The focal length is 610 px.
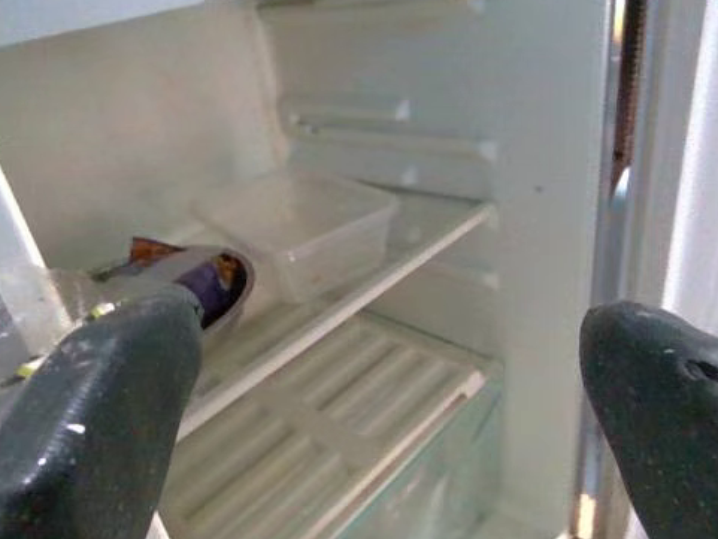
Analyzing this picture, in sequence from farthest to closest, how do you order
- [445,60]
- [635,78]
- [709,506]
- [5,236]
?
[445,60] → [635,78] → [5,236] → [709,506]

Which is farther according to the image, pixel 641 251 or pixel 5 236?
pixel 641 251

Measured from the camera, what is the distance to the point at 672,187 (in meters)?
0.446

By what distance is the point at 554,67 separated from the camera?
46.3 centimetres

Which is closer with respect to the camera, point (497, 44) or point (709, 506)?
point (709, 506)

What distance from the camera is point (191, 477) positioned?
20.42 inches

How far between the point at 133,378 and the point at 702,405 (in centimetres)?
6.7

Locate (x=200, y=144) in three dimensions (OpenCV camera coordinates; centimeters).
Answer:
(-15.8, -12.5, 60.6)

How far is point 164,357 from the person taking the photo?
8.3 centimetres

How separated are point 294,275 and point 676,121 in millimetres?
289

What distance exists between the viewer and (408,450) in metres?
0.532

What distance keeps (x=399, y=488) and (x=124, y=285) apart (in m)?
0.297

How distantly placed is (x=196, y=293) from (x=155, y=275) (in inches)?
1.76

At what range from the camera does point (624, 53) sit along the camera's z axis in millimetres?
429

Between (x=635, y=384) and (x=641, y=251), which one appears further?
(x=641, y=251)

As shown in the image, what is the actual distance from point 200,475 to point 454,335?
301mm

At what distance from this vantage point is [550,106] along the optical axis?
0.478 metres

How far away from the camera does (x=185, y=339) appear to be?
0.092 metres

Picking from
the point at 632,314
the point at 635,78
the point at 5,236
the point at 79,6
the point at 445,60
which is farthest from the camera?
the point at 445,60

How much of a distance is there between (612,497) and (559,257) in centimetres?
28.4

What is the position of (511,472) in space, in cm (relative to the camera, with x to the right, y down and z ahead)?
(18.0, 24.1, 70.4)

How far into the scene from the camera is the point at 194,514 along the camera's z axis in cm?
48.6

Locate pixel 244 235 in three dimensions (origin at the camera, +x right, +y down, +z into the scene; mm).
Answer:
(-86, -25, 452)
